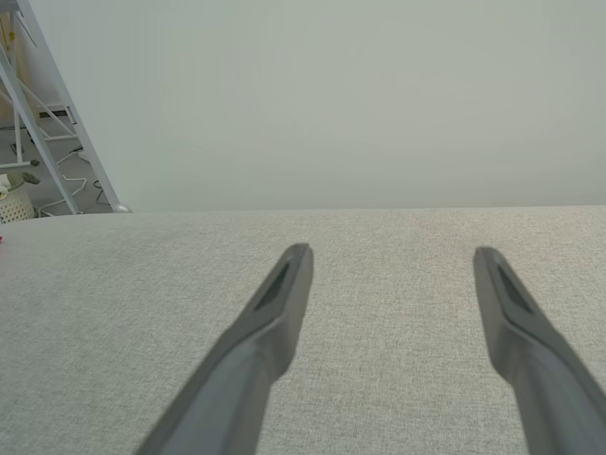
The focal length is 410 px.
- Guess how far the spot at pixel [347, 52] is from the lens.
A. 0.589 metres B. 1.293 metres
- A. 0.589 metres
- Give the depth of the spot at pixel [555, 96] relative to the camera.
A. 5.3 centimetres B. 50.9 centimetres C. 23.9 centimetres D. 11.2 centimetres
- B. 50.9 centimetres
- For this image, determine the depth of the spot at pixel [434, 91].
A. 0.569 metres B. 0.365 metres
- A. 0.569 metres
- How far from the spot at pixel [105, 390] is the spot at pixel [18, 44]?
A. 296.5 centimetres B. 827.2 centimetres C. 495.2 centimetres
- A. 296.5 centimetres
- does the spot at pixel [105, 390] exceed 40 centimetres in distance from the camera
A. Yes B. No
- B. No
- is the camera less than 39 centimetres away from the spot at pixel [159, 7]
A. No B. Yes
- A. No
